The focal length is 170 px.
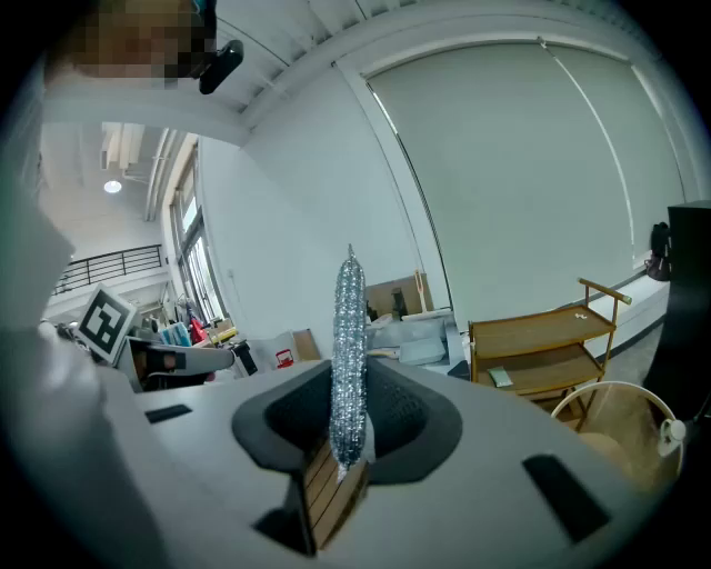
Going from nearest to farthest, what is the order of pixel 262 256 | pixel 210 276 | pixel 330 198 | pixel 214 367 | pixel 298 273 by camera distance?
pixel 214 367
pixel 330 198
pixel 298 273
pixel 262 256
pixel 210 276

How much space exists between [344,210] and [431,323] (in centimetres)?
81.6

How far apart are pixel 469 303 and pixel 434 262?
35.6 centimetres

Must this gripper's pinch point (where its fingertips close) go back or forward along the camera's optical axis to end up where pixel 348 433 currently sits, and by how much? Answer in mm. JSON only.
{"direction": "back", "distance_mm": 23}

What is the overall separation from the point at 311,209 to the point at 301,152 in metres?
0.46

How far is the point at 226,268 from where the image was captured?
169.2cm

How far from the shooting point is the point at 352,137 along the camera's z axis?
2.861 ft

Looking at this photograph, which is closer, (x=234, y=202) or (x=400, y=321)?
(x=400, y=321)

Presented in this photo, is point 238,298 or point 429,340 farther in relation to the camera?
point 238,298

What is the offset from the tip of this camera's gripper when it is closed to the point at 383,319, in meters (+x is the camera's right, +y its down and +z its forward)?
(0.166, 0.162, 0.788)

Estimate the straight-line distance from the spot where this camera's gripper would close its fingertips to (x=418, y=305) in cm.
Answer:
87.5

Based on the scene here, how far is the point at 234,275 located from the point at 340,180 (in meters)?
1.52

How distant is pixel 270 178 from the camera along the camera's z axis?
1176 millimetres

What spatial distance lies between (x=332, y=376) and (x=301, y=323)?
1.36m

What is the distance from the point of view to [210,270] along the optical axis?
7.867 feet

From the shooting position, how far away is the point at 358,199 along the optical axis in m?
0.95

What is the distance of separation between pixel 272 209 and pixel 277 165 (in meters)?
0.37

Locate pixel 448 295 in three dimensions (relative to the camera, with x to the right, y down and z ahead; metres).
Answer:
(0.509, 0.081, 0.841)

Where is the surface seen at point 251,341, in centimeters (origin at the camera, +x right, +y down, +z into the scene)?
(-97.6, 58.3, 138.8)

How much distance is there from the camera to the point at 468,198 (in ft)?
2.55

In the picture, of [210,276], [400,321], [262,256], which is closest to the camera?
[400,321]

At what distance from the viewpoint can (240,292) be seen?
65.11 inches

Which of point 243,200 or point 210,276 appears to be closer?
point 243,200

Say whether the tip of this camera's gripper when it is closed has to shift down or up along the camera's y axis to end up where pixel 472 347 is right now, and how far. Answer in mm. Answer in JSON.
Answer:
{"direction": "down", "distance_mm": 228}

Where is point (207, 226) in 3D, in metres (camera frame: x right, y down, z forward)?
(-1.953, -0.716, 1.736)

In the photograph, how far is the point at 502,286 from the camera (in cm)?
78.8

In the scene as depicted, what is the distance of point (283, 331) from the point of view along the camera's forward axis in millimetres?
1468
